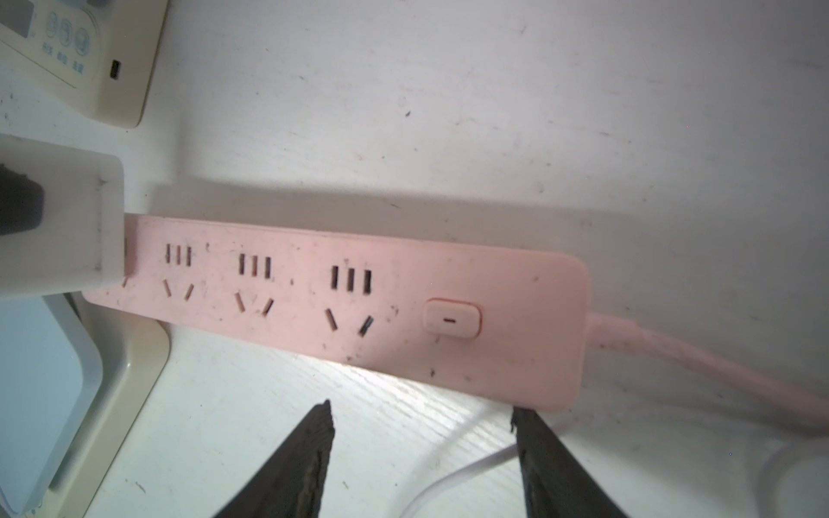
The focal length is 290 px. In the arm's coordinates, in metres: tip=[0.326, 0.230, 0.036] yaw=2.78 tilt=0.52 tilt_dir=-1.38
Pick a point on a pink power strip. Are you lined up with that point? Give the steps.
Pink power strip: pixel (517, 292)
Where the gripper would land: (439, 383)
Error right in the picture ≈ 0.029 m
Error up in the picture ≈ 0.041 m
Picture right, in the arm's axes = (cos(yaw), sin(yaw)) = (cos(2.78), sin(2.78)) = (-0.935, 0.354)
Picture up, in the arm's axes = (-sin(yaw), cos(yaw)) = (-0.354, -0.935)
Move = error right × picture right + error up × picture up = 0.029 × (-0.935, 0.354) + 0.041 × (-0.354, -0.935) = (-0.042, -0.028) m
Goal = tip + move = (0.326, 0.230) + (-0.042, -0.028) = (0.284, 0.202) m
Length of the move = √((-0.042)² + (-0.028)²) = 0.050 m
Lined up (within 0.02 m)? 0.050 ≥ 0.02, so no
